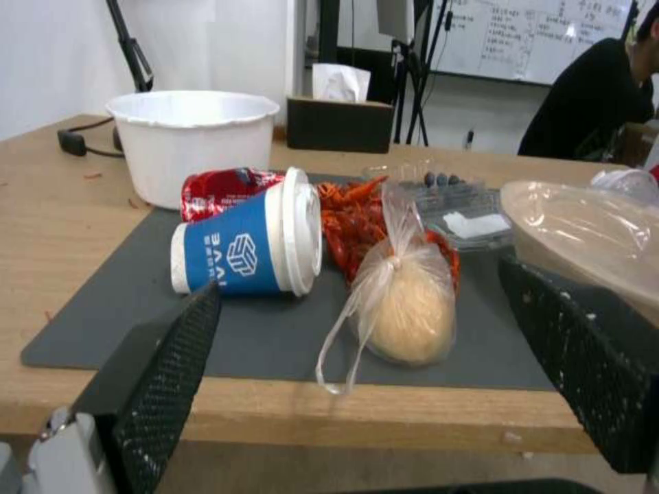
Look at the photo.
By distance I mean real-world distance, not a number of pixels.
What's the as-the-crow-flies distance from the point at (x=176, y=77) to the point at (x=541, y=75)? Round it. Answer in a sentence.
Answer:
The Euclidean distance from the point at (x=176, y=77) to the point at (x=541, y=75) measures 267 centimetres.
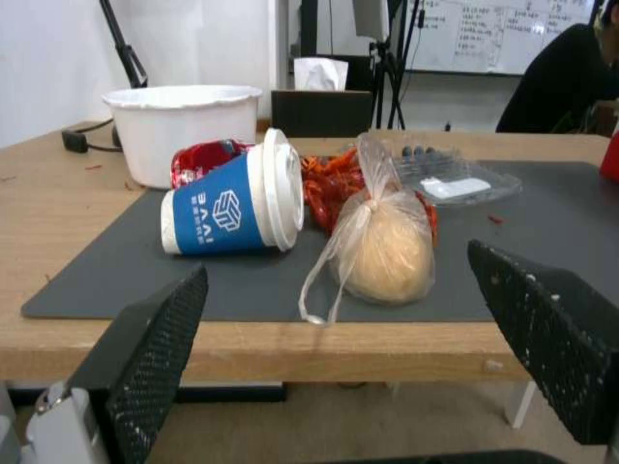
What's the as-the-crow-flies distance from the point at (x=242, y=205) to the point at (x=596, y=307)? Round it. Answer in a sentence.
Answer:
The Euclidean distance from the point at (x=242, y=205) to the point at (x=596, y=307) measures 24 centimetres.
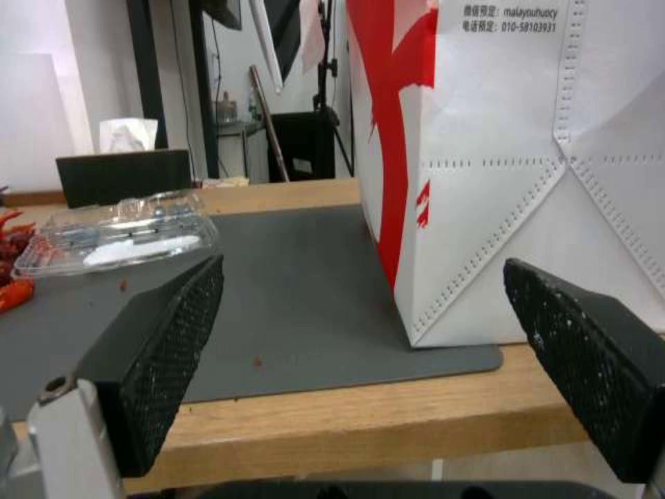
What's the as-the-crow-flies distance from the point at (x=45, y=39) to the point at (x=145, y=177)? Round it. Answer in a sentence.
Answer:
The Euclidean distance from the point at (x=45, y=39) to the point at (x=145, y=177) measures 32 centimetres.
